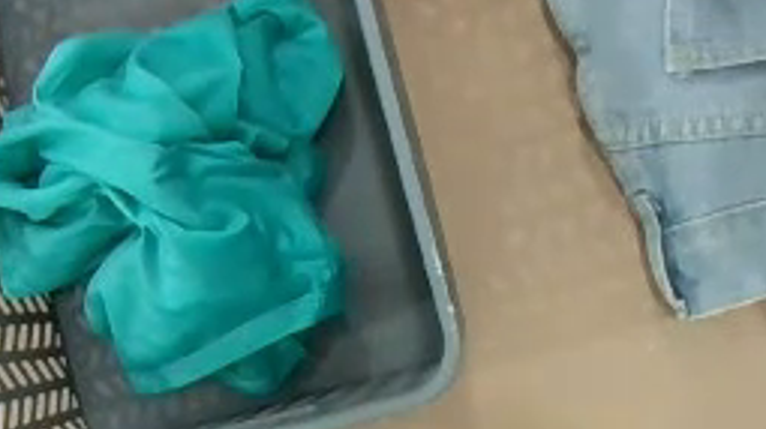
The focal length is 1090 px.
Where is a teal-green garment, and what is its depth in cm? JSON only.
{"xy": [157, 172], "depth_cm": 39.9}
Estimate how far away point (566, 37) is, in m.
0.491
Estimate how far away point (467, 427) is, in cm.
51.9
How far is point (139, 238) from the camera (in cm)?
44.2
